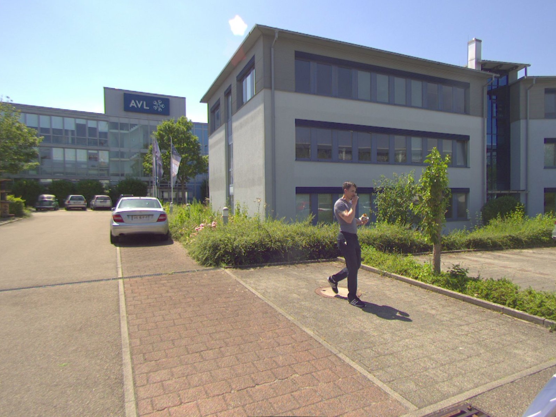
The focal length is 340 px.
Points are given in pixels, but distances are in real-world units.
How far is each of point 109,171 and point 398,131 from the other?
38.0 meters

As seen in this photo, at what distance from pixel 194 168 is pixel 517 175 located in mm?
30797

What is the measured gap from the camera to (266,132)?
52.8 feet

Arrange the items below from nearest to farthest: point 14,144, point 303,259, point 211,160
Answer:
point 303,259
point 211,160
point 14,144

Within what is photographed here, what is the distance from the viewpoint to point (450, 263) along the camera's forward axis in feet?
26.5

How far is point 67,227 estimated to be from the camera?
55.4ft

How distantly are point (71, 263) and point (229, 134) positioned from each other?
16302mm

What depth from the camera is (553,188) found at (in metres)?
22.3

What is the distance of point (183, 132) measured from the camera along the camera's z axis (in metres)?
39.6

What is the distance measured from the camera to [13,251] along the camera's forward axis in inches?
375

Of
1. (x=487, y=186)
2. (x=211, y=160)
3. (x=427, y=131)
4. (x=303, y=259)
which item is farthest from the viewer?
(x=211, y=160)

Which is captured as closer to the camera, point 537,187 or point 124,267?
point 124,267

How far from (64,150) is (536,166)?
47.1 metres

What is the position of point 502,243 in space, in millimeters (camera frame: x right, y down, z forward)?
(7439, 1128, 11222)

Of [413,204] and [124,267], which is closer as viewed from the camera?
[413,204]

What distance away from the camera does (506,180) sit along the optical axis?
23285 mm

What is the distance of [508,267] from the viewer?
25.8ft

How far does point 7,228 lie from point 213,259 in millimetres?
14293

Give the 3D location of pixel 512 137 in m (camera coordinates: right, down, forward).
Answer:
(16.21, -4.74, 23.32)

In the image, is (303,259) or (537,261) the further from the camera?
(537,261)

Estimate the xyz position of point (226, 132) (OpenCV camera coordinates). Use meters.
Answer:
(-3.42, -4.89, 23.09)

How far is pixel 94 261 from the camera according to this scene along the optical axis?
7763 millimetres

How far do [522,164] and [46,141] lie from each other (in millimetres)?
47540
